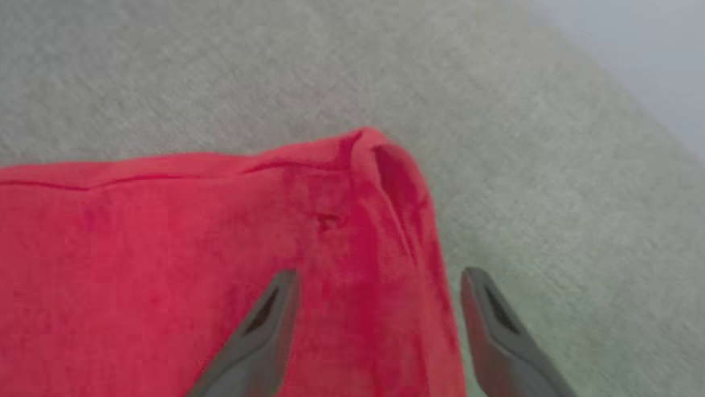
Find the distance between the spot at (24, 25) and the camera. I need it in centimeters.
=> 14.5 cm
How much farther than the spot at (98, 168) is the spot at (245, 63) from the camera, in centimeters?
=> 2.4 cm
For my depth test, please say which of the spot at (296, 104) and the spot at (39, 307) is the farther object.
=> The spot at (296, 104)
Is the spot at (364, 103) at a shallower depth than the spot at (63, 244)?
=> No
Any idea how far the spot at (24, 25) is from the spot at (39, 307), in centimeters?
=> 10.1 cm
